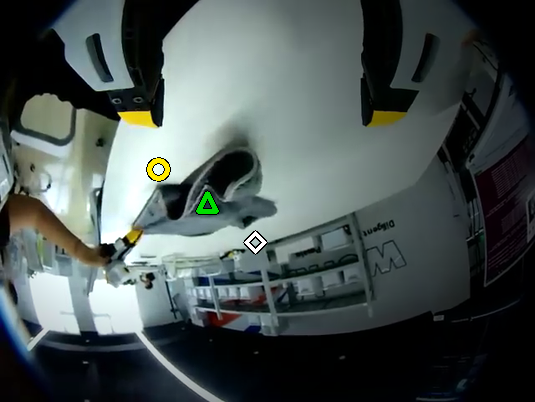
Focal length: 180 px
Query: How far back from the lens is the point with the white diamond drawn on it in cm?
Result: 126 centimetres.
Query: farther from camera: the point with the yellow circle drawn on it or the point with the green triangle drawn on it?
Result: The point with the green triangle drawn on it.
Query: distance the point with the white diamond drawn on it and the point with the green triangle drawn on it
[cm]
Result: 98 centimetres.
